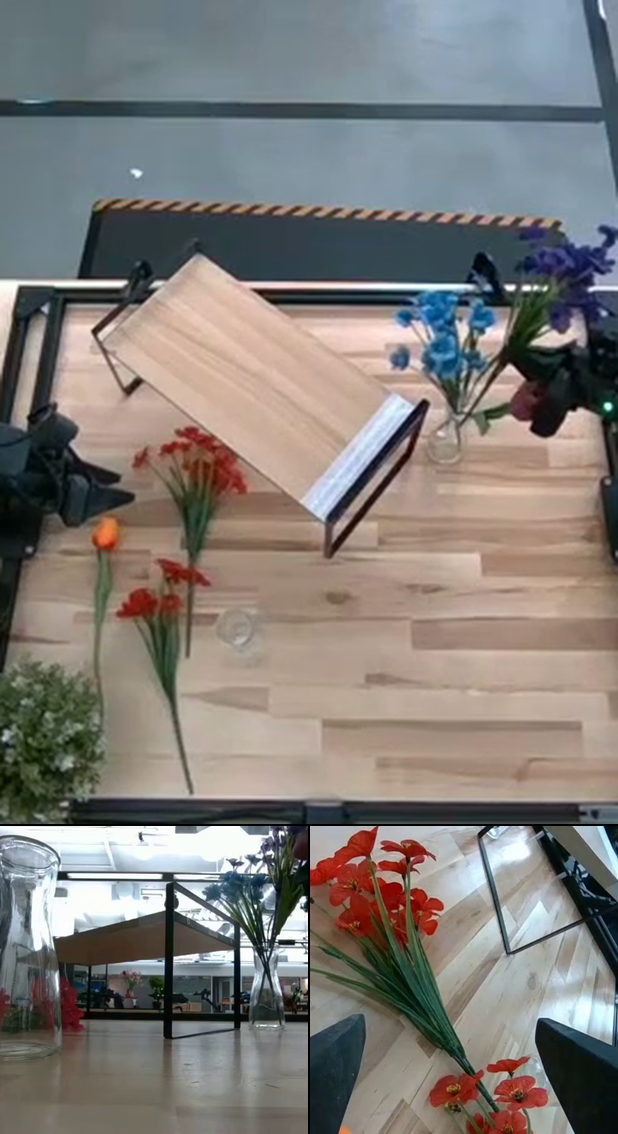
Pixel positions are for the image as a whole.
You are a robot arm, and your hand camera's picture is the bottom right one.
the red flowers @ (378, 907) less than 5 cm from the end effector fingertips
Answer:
No
